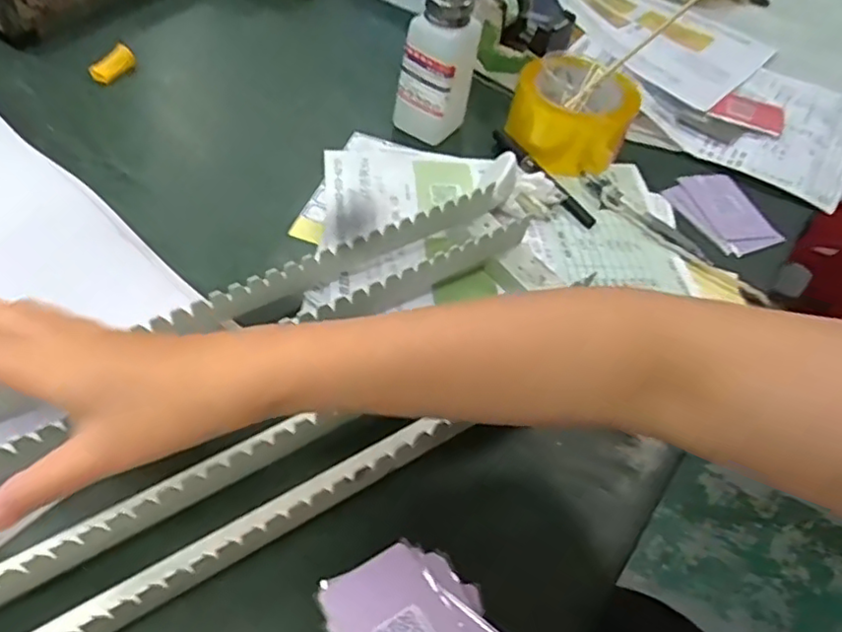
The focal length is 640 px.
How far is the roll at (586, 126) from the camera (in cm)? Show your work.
Opposite edges: (513, 94), (624, 139)
Physical size ~ 11.2 cm
Apparent size = sqrt((624 - 513)**2 + (139 - 94)**2) = 120 px
Distance = focal length * physical size / apparent size = 640 * 11.2 / 120 = 59.7 cm
